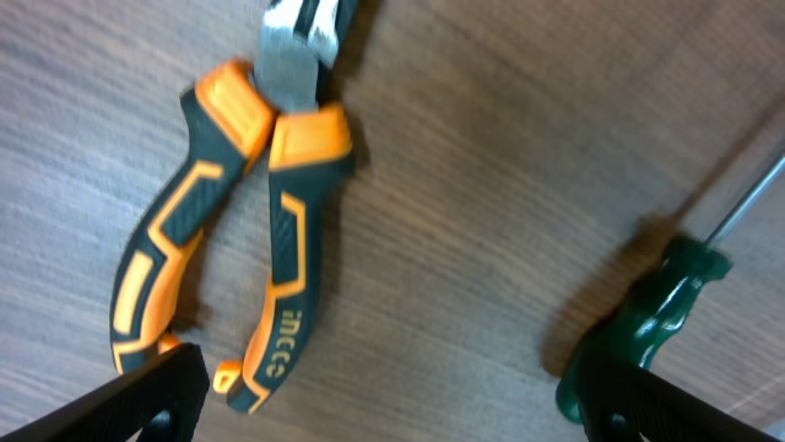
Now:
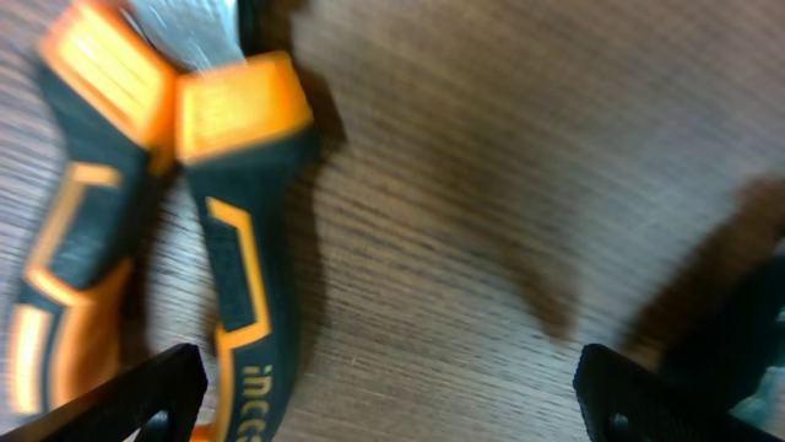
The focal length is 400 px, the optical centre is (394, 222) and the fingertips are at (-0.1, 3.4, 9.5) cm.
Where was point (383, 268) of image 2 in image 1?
[384, 254]
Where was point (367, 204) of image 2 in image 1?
[378, 207]
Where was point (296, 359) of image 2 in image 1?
[315, 314]
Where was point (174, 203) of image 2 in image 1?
[240, 193]
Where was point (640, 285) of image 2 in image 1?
[565, 283]
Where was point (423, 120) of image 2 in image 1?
[424, 154]
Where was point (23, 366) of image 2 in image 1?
[128, 298]
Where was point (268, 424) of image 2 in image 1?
[291, 357]
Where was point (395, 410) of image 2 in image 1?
[379, 367]
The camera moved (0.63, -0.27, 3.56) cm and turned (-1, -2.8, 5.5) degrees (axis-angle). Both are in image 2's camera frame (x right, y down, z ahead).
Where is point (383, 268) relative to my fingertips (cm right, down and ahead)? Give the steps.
Same point in image 1: (384, 254)
Lens distortion: small
Corrected for the turn = (384, 254) rotated by (1, 2.8, -5.5) degrees = (406, 247)
Parallax in x = 406 - 383 = 23 px
Pixels from centre = 406 - 394 = 12 px
Depth = (focal length × move right - pixels from centre × move ahead) / parallax = (400 × 0.63 - 12 × 3.56) / 23 = (252 - 42.72) / 23 = 209.28 / 23 = 9.1 cm
Right of the camera = (x - centre x) × depth / focal length = (383 - 394) × 9.1 / 400 = -0.3 cm
Down from the camera = (y - centre y) × depth / focal length = (268 - 222) × 9.1 / 400 = 1.0 cm
From the fingertips = (right, down, depth) - fingertips = (-0.3, 1.0, 9.1) - (-0.1, 3.4, 9.5) = (-0.2, -2.4, -0.4) cm
Between the fingers? no
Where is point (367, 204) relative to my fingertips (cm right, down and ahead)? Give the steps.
Same point in image 1: (378, 207)
Lens distortion: small
Corrected for the turn = (378, 207) rotated by (1, 2.8, -5.5) degrees = (396, 201)
Parallax in x = 396 - 367 = 29 px
Pixels from centre = 396 - 394 = 2 px
Depth = (focal length × move right - pixels from centre × move ahead) / parallax = (400 × 0.63 - 2 × 3.56) / 29 = (252 - 7.12) / 29 = 244.88 / 29 = 8.4 cm
Right of the camera = (x - centre x) × depth / focal length = (367 - 394) × 8.4 / 400 = -0.6 cm
Down from the camera = (y - centre y) × depth / focal length = (204 - 222) × 8.4 / 400 = -0.4 cm
From the fingertips = (right, down, depth) - fingertips = (-0.6, -0.4, 8.4) - (-0.1, 3.4, 9.5) = (-0.5, -3.8, -1.1) cm
Between the fingers? no
